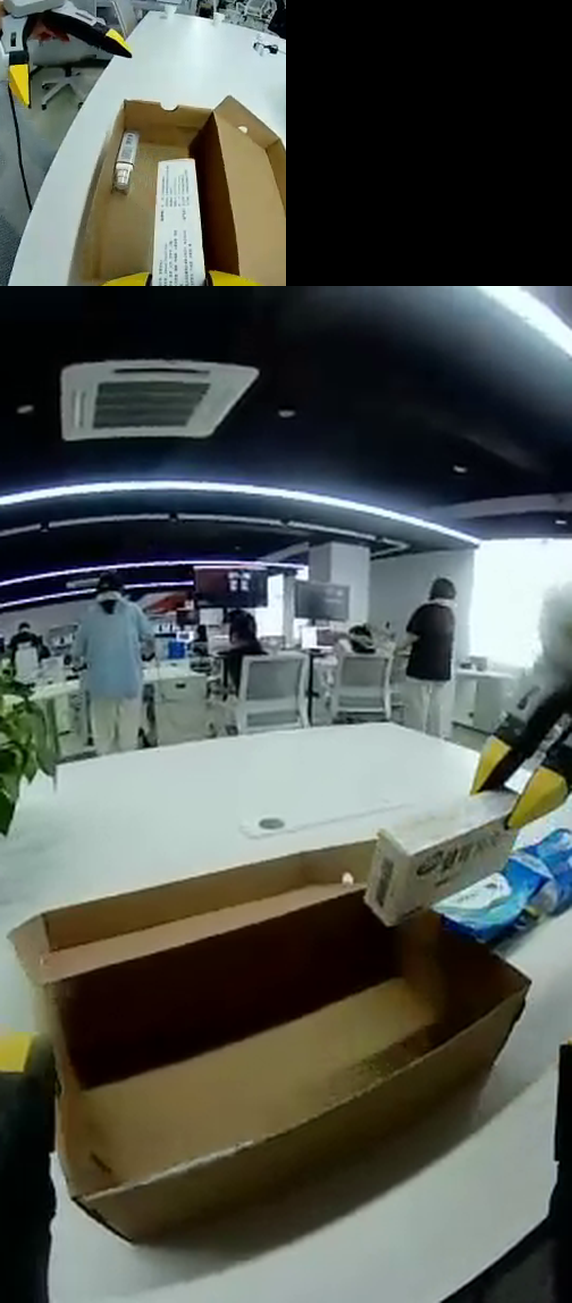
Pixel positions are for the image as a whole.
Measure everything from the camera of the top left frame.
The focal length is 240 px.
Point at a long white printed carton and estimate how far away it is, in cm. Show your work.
Position in the image: (178, 237)
Endpoints: (153, 244), (202, 244)
Size in pixels = 202 - 153 = 49 px
Actual size ≈ 2.7 cm
Distance = focal length · actual size / size in pixels = 240 · 2.7 / 49 = 13.2 cm
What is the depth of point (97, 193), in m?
0.25
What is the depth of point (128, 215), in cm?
33.5
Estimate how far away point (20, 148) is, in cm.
33.0
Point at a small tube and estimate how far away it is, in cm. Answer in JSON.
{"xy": [124, 160], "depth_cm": 36.4}
